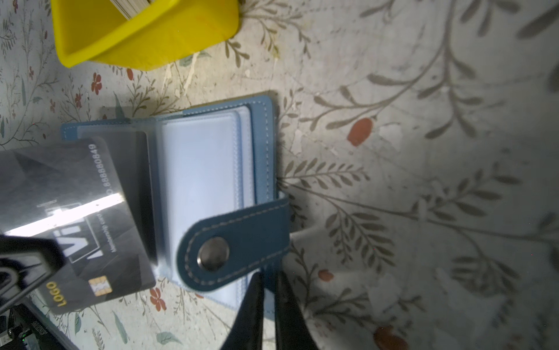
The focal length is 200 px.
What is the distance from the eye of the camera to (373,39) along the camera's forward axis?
0.074 metres

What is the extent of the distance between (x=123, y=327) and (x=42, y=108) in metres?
0.234

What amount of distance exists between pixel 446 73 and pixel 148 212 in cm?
15.3

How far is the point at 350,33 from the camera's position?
7.7cm

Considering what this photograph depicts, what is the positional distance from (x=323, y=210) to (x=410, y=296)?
0.043 meters

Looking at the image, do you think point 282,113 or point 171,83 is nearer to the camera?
point 282,113

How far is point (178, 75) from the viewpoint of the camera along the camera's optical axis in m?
0.120

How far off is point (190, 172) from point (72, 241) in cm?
6.5

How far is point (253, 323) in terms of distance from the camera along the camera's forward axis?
0.216 feet

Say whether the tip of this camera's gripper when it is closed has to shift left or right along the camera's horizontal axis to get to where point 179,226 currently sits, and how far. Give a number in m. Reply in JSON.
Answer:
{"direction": "left", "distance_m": 0.052}

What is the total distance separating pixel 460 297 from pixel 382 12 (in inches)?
3.90

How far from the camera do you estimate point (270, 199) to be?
0.091m

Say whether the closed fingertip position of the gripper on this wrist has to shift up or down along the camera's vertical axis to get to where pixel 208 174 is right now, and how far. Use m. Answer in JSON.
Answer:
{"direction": "up", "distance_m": 0.050}

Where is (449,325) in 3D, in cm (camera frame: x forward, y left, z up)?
(7.1, -6.5, -5.2)

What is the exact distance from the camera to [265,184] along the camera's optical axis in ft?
0.296

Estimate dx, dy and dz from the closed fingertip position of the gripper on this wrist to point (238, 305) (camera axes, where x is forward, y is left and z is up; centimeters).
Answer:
(0.4, 1.7, -1.2)

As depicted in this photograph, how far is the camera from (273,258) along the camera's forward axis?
0.245 ft

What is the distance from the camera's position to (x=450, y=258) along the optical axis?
0.069 meters

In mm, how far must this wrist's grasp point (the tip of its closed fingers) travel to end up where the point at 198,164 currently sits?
66

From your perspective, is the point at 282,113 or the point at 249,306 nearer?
the point at 249,306

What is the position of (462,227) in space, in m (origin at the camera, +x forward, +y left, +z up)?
(0.067, -0.066, -0.018)

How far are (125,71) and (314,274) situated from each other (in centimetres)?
17.6

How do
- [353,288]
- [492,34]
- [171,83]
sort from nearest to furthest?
[492,34]
[353,288]
[171,83]

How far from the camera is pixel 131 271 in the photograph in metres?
0.111

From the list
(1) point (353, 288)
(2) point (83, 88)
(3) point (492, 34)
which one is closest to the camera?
(3) point (492, 34)

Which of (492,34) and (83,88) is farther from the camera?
(83,88)

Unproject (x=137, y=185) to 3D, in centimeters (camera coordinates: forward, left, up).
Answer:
(11.5, 7.8, -0.7)
